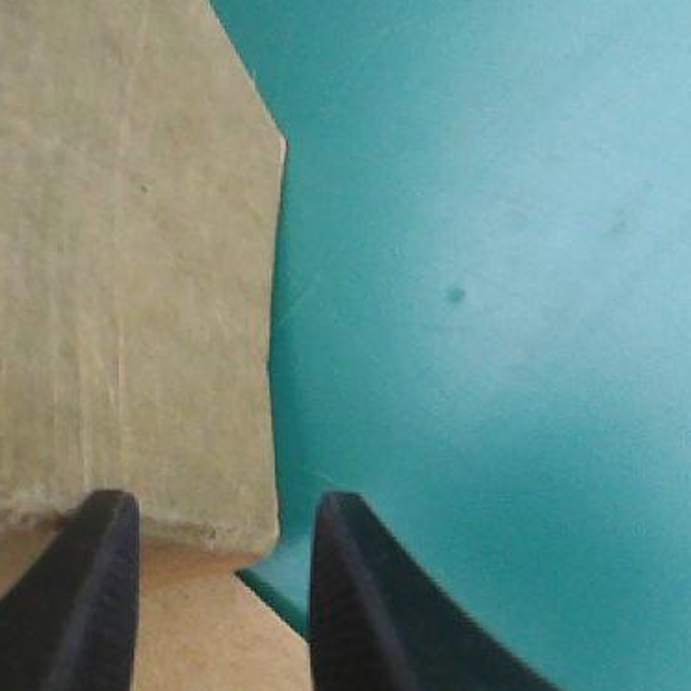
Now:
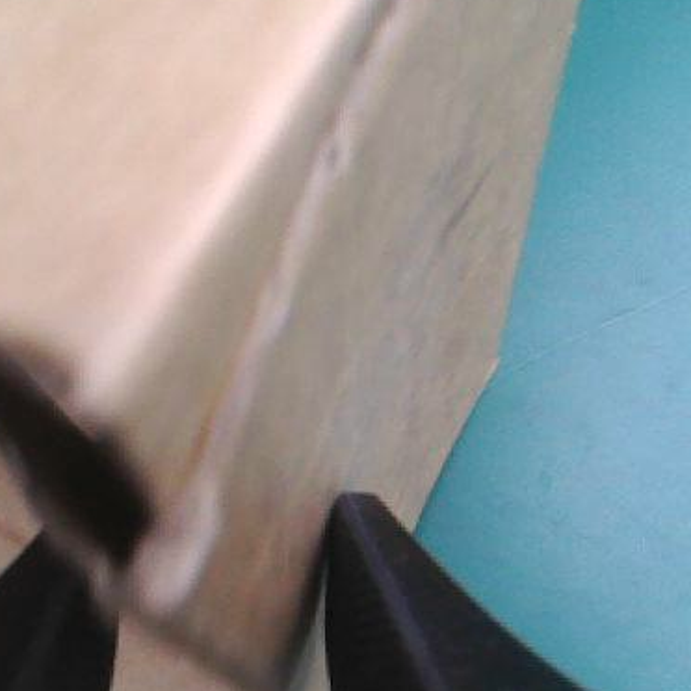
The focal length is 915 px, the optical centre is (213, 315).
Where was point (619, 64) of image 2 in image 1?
out of view
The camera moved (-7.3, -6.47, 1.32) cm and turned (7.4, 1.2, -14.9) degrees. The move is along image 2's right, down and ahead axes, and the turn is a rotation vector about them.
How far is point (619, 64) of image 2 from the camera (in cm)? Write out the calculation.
In image 1: out of view, so can't triangulate
Depth ≈ 26.0 cm
